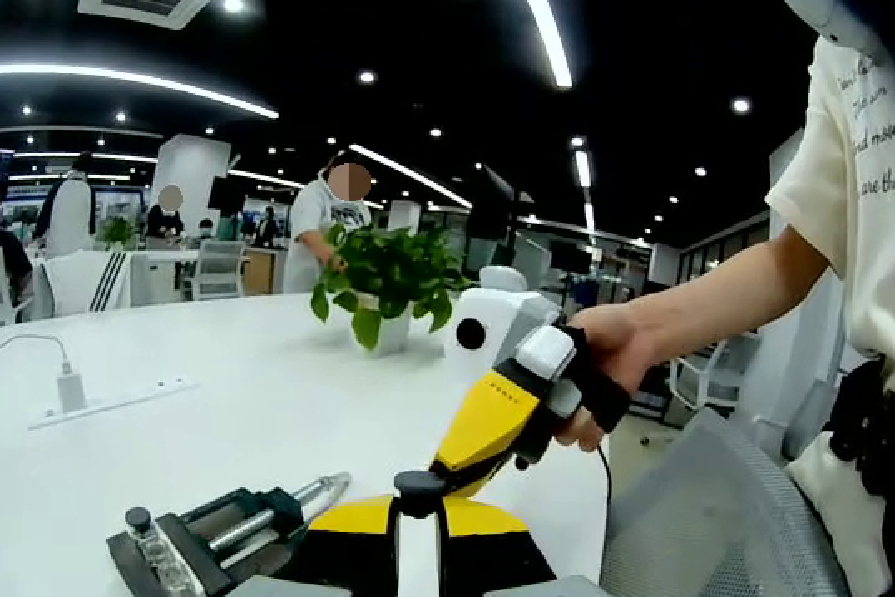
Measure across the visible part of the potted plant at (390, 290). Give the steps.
Actual size ≈ 27.9 cm
Edges: (317, 287), (448, 293)
Size in pixels = √((448 − 317)² + (293 − 287)²) = 131 px
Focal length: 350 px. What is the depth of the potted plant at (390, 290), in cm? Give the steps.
Distance from the camera = focal length × actual size ÷ size in pixels = 350 × 27.9 ÷ 131 = 74.5 cm
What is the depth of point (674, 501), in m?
0.246
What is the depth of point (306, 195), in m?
1.482
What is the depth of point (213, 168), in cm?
433.8
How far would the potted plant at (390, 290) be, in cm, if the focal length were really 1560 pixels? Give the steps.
Distance from the camera = focal length × actual size ÷ size in pixels = 1560 × 27.9 ÷ 131 = 332.2 cm
